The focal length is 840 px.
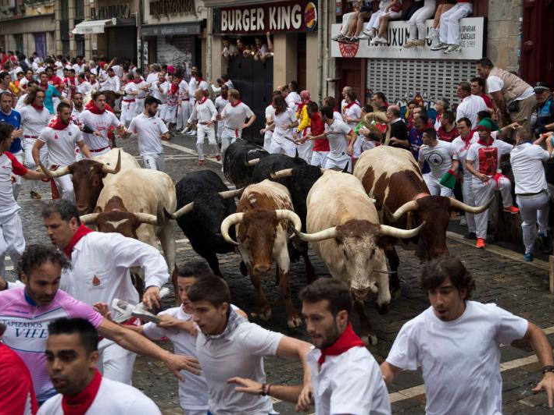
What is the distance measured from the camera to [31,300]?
4729 millimetres

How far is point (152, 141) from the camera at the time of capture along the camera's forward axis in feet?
48.4

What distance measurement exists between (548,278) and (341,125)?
504 centimetres

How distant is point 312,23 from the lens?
2272 centimetres

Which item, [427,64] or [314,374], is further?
[427,64]

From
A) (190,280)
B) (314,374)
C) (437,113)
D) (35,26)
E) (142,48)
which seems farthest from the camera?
(35,26)

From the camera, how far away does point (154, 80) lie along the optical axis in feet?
94.3

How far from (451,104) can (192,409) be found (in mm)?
13907

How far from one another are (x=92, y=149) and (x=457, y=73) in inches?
320

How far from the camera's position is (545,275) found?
1094 centimetres

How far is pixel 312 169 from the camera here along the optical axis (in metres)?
11.3

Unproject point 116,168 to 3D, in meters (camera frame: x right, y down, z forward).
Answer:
(-1.98, -0.49, 10.28)

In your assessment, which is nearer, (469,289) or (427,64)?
(469,289)

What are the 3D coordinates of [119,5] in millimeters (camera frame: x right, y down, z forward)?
(-7148, -9182, 37845)

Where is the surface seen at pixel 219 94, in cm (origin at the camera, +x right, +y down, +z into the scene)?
(-177, -346, 2559)

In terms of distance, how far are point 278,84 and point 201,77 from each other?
288 centimetres

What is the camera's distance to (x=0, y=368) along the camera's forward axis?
152 inches

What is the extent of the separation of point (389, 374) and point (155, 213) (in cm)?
577

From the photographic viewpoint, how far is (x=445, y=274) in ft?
14.6

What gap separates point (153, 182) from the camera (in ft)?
33.8

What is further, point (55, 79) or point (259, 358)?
point (55, 79)

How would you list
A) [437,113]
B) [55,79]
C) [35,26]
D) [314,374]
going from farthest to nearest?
[35,26] > [55,79] > [437,113] > [314,374]

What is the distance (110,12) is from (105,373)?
3525 centimetres
